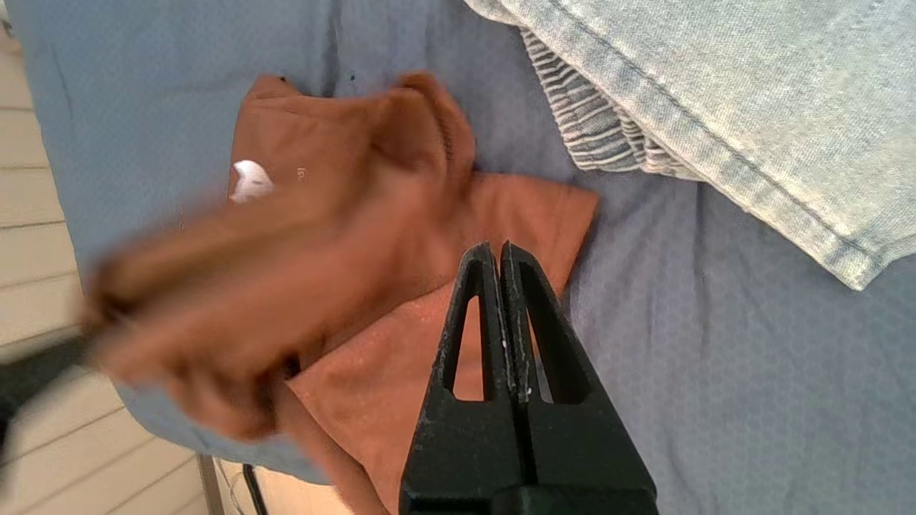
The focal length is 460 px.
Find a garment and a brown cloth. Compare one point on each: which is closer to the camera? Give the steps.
Garment: pixel (761, 86), depth ≈ 18.5 cm
Brown cloth: pixel (303, 276), depth ≈ 26.0 cm
Compare the depths: 18.5 < 26.0
Closer to the camera: garment
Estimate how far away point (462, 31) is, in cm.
28.1
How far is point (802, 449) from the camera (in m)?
0.249
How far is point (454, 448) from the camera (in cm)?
7.3
